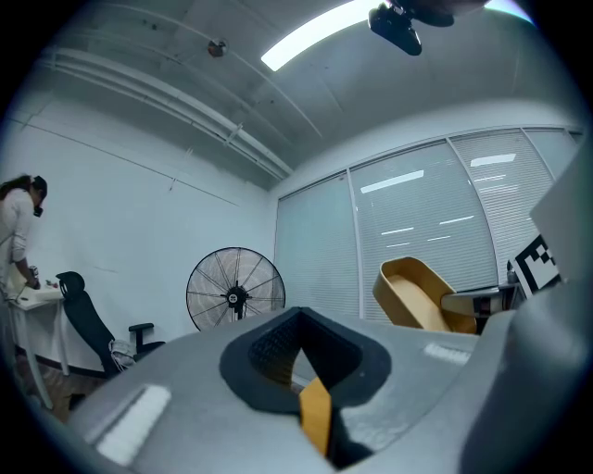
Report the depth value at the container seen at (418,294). 0.6 ft
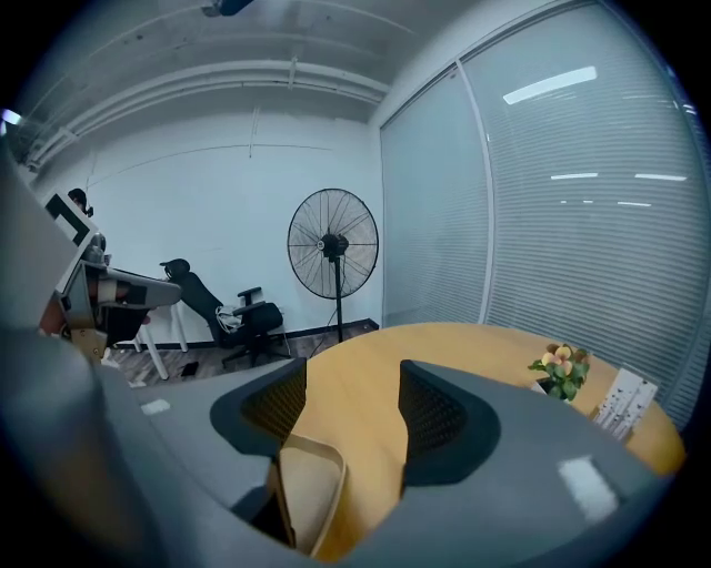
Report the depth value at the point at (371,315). 6.4 ft
